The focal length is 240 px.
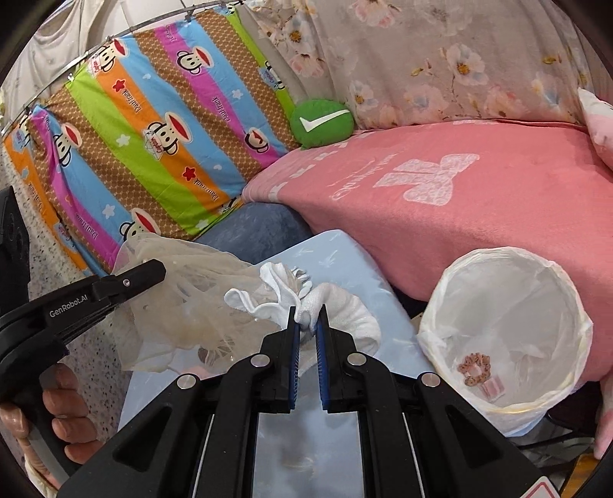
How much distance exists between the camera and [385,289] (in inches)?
14.57

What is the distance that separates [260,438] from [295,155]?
1.249 meters

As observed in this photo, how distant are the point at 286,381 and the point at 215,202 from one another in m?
1.146

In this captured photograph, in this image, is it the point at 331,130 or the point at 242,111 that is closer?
the point at 242,111

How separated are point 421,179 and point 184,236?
1012mm

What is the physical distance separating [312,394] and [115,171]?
1087mm

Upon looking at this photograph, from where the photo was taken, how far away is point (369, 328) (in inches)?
5.55

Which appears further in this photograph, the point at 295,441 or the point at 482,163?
the point at 482,163

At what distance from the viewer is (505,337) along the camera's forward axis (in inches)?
12.78

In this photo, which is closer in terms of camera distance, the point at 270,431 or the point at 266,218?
the point at 270,431

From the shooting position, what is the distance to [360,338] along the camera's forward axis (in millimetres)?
138

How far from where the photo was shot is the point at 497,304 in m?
0.318

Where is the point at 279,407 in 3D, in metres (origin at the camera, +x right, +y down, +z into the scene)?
(-0.009, 0.048, 0.065)

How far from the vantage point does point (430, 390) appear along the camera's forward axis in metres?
0.059

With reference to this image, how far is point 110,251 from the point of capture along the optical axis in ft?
2.583

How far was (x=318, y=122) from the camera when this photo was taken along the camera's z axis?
44.89 inches

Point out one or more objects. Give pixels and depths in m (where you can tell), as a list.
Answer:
- white-lined trash bin (510, 330)
- mesh cloth (184, 303)
- table (345, 253): 0.483 m
- brown scrunchie (473, 370): 0.326 m
- white sock (345, 310): 0.135 m

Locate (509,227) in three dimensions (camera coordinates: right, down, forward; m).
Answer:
(0.318, -0.048, 0.273)
